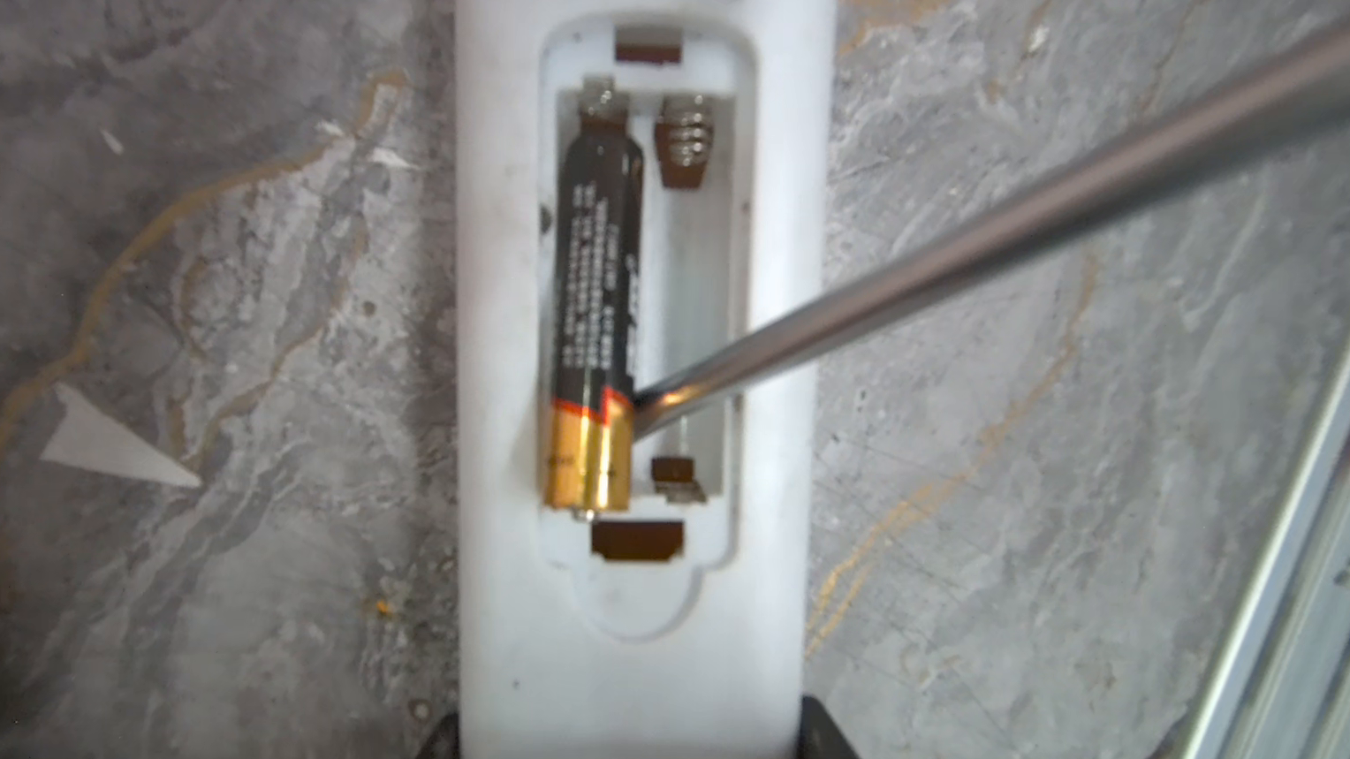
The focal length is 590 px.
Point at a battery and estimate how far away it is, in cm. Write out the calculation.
Pixel: (598, 241)
Edge pixels: (586, 518), (605, 78)
Span in pixels = sqrt((605 - 586)**2 + (518 - 78)**2) = 440 px
Physical span ~ 4.9 cm
Distance from the camera = focal length * physical span / span in pixels = 590 * 4.9 / 440 = 6.6 cm
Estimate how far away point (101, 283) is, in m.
0.08
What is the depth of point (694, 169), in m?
0.08
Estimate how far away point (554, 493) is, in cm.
7.0
